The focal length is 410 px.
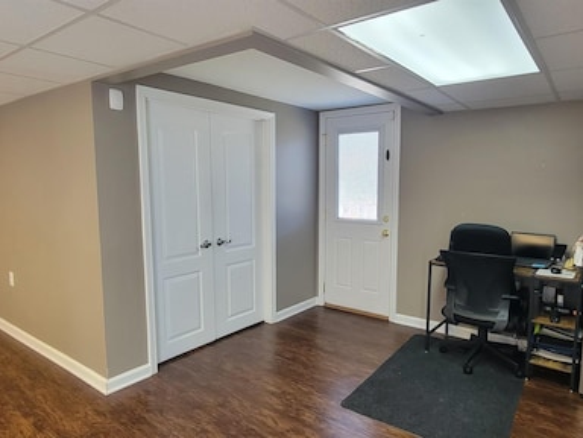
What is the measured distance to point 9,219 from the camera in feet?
12.2

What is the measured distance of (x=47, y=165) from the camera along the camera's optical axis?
3.12 meters

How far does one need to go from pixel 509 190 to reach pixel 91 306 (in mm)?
3401

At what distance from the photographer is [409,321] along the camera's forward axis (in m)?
4.05

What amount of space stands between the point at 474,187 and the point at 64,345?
11.9ft

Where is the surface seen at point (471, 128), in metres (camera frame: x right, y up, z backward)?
(1.60, 0.80, -3.57)

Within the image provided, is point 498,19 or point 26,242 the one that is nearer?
point 498,19

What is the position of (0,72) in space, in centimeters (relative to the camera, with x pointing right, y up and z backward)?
(-170, 86, -245)

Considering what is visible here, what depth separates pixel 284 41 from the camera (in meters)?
1.83

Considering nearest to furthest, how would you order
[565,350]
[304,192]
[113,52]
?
1. [113,52]
2. [565,350]
3. [304,192]

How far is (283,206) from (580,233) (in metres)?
2.57

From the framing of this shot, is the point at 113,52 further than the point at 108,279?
No

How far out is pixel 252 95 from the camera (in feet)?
12.0

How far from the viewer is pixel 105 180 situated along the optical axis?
107 inches

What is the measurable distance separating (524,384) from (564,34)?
2.33m

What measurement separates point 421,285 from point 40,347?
3422 mm

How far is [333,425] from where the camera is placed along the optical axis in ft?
7.97

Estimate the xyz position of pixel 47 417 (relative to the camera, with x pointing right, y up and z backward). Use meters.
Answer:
(-1.49, -1.22, -2.56)

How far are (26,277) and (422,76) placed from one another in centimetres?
356

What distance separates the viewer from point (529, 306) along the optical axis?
2.96 m

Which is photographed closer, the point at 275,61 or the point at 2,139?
the point at 275,61

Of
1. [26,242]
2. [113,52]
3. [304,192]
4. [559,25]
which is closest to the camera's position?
[559,25]

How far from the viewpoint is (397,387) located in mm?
2859
